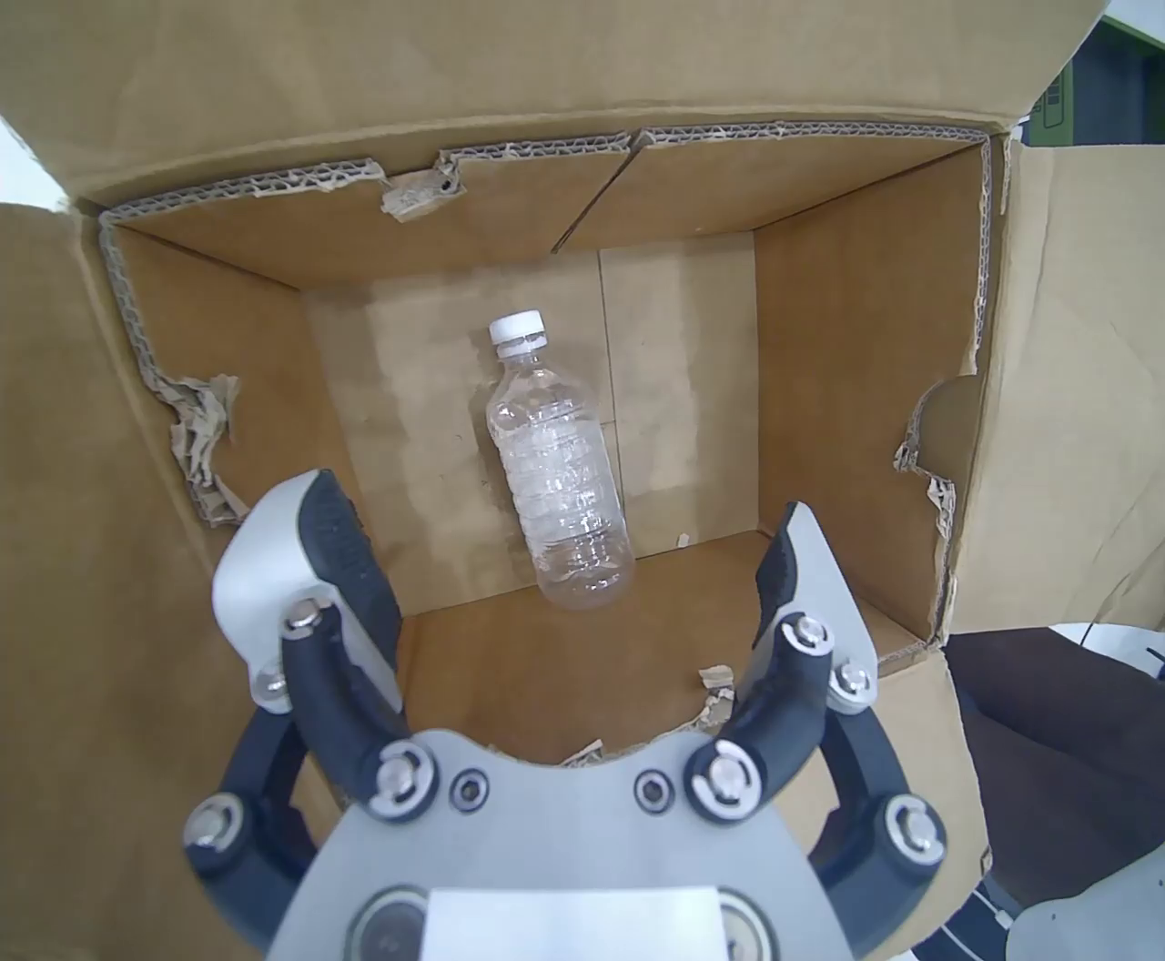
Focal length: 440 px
length of the bottle (cm): 18.5
the bottle_width (cm): 6.4
measured distance the bottle at pixel (555, 453) to the box at pixel (845, 362) (cm): 17.3
